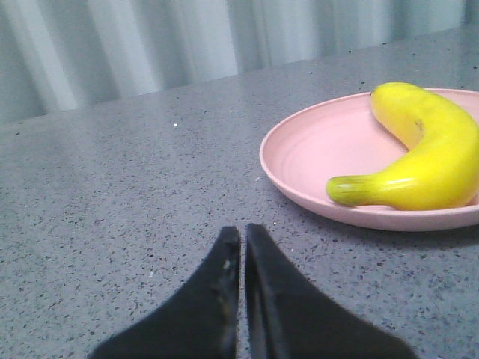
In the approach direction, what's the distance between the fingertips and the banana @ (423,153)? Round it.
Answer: around 4 inches
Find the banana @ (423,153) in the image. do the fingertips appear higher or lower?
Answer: lower
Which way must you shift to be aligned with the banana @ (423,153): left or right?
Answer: right
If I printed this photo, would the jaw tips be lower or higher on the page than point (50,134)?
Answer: lower
